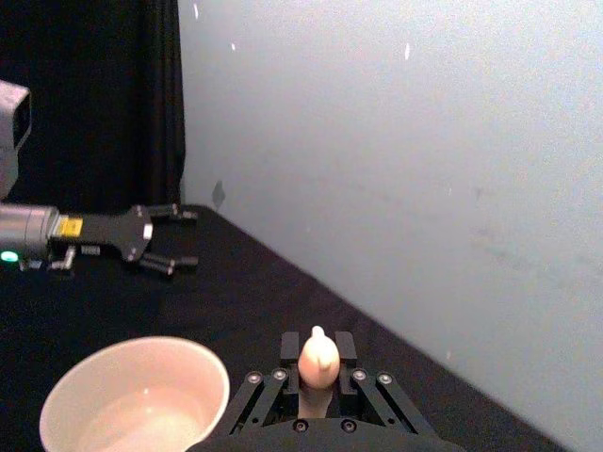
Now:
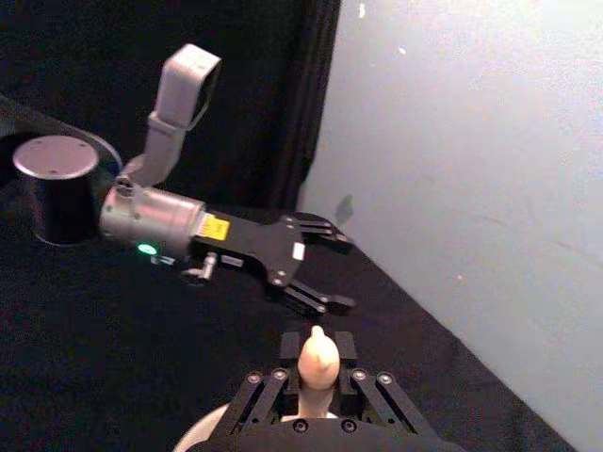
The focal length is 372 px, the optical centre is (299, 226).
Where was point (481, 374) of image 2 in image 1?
[330, 299]
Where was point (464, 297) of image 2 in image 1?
[313, 244]
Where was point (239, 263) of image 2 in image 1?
[97, 250]
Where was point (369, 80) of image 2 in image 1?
[215, 74]
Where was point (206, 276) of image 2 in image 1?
[67, 266]
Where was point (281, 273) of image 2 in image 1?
[133, 251]
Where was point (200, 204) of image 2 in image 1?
[50, 209]
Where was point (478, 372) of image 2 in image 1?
[327, 298]
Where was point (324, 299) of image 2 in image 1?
[173, 263]
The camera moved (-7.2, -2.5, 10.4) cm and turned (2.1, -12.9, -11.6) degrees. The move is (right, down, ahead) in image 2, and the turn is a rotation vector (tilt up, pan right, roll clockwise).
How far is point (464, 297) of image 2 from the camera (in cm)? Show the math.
Match in image 1: (313, 244)
Lens distortion: small
Without the rotation = (313, 244) rotated by (-2.1, 12.9, 11.6) degrees = (393, 270)
Disparity in x = 393 - 464 = -71 px
Pixels from centre = 393 - 299 = 94 px
Depth = (focal length * move right - pixels from centre * move ahead) / disparity = (372 * (-7.2) - 94 * 10.4) / (-71) = (-2678.4 - 977.6) / (-71) = -3656 / (-71) = 51.5 cm
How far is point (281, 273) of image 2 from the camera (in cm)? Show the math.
Match in image 1: (133, 251)
Lens distortion: small
Without the rotation = (133, 251) rotated by (-2.1, 12.9, 11.6) degrees = (222, 239)
Disparity in x = 222 - 281 = -59 px
Pixels from centre = 222 - 299 = -77 px
Depth = (focal length * move right - pixels from centre * move ahead) / disparity = (372 * (-7.2) - (-77) * 10.4) / (-59) = (-2678.4 - (-800.8)) / (-59) = -1877.6 / (-59) = 31.8 cm
